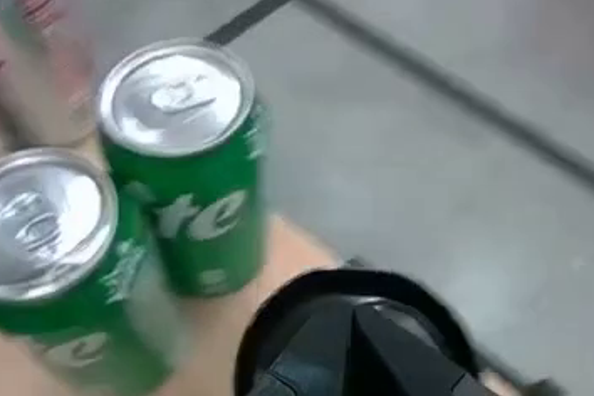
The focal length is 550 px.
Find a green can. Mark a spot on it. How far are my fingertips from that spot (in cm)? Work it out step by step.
Where the fingertips would meet: at (359, 331), depth: about 10.9 cm
Green can: at (47, 250), depth: about 16.3 cm
Forward = object depth - fingertip depth = 16.3 - 10.9 = 5.4 cm
Right of the fingertips: about -8.8 cm
Down from the fingertips: about -1.5 cm
Straight-line distance = sqrt(forward^2 + right^2 + down^2) = sqrt(5.4^2 + (-8.8)^2 + (-1.5)^2) = 10.4 cm
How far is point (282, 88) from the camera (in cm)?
165.0
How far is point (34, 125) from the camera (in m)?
0.301
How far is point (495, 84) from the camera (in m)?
1.689
